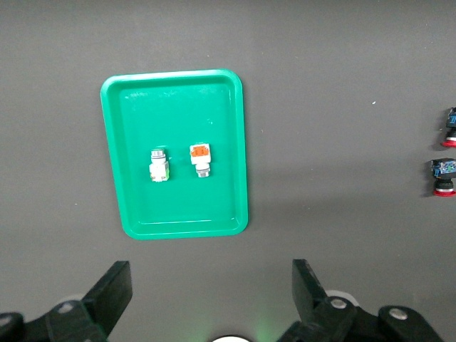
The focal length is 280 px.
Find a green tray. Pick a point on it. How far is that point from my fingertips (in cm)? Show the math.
Where the fingertips would meet: at (212, 278), depth ~ 16.4 cm
Green tray: at (172, 112), depth ~ 54.6 cm
Forward = object depth - fingertip depth = 54.6 - 16.4 = 38.2 cm
Right of the fingertips ~ -10.5 cm
Down from the fingertips ~ -18.4 cm
Total distance = sqrt(forward**2 + right**2 + down**2) = sqrt(38.2**2 + (-10.5)**2 + (-18.4)**2) = 43.7 cm
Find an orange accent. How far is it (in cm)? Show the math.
Location: (198, 151)
Edges: (191, 151), (209, 151)
Size in the image = 209 - 191 = 18 px
Real size ~ 3.5 cm
Distance = focal length * real size / size in the image = 280 * 3.5 / 18 = 54.4 cm
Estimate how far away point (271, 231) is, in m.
0.612
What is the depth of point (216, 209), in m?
0.596
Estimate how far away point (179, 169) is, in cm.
57.5
